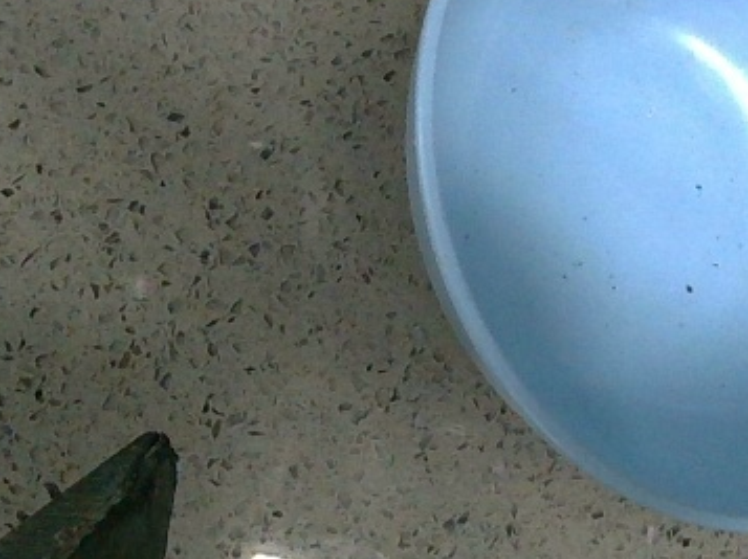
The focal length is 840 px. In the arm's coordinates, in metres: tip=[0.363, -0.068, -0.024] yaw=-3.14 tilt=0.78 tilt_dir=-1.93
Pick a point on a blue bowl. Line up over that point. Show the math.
Blue bowl: pixel (736, 155)
Where the gripper would land: (360, 469)
Offset right in the picture ≈ 0.086 m
Offset up in the picture ≈ 0.076 m
Picture right, in the arm's axes = (cos(yaw), sin(yaw)) = (cos(-3.14), sin(-3.14)) = (-1.000, -0.002)
Picture up, in the arm's axes = (-sin(yaw), cos(yaw)) = (0.002, -1.000)
Move = offset right × picture right + offset up × picture up = 0.086 × (-1.000, -0.002) + 0.076 × (0.002, -1.000) = (-0.086, -0.076) m
Target = tip + move = (0.363, -0.068) + (-0.086, -0.076) = (0.277, -0.144) m
Length of the move = √((-0.086)² + (-0.076)²) = 0.115 m
Lined up before moving (within 0.02 m)? 0.115 ≥ 0.02, so no
